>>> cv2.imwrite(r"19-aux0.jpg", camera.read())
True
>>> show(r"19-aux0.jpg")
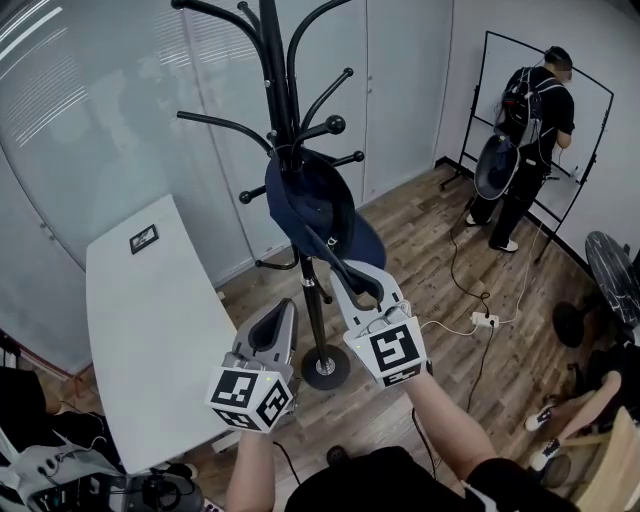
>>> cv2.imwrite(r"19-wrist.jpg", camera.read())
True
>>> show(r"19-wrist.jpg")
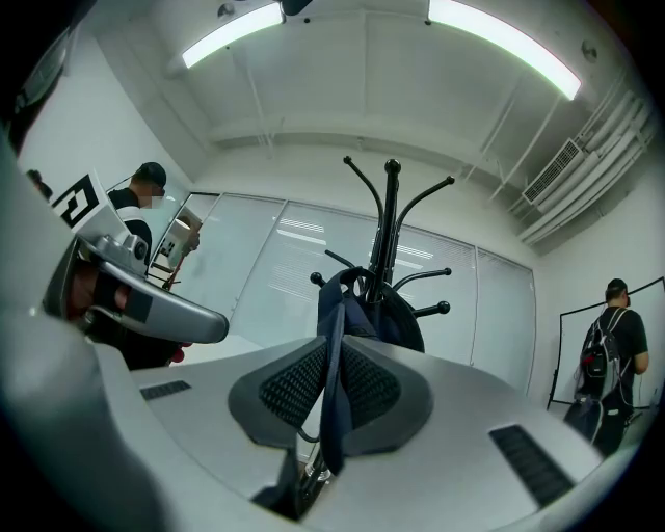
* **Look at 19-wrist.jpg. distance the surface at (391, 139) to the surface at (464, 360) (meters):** 2.40
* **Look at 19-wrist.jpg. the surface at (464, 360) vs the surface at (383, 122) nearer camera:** surface at (464, 360)
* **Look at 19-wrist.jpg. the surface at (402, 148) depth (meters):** 1.65
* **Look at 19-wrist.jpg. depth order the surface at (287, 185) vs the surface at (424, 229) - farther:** surface at (287, 185)
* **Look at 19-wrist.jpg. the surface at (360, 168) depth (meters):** 1.75
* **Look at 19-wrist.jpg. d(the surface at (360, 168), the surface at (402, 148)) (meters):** 0.65
